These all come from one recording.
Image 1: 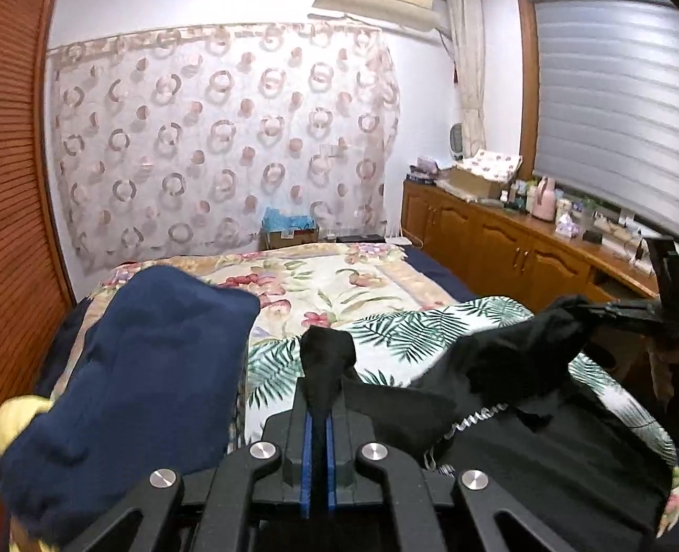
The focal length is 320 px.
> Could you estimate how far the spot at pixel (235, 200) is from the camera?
1.9 m.
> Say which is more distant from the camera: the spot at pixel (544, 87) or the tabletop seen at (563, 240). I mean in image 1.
The spot at pixel (544, 87).
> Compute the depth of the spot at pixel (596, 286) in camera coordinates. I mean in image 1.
1.0 m.
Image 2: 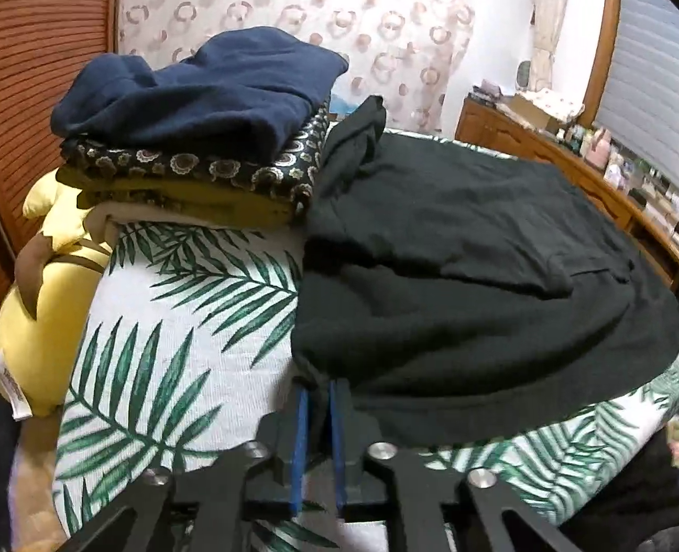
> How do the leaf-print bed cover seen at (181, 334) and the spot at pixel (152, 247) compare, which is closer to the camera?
The leaf-print bed cover seen at (181, 334).
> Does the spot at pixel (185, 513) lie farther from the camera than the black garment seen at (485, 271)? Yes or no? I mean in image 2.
No.
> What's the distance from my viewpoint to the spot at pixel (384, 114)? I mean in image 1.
1.9 m.
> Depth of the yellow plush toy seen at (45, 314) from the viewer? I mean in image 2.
0.2 m.
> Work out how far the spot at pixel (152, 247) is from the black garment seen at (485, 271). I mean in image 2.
0.2 m.
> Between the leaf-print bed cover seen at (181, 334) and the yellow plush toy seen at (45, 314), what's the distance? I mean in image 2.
0.2 m.
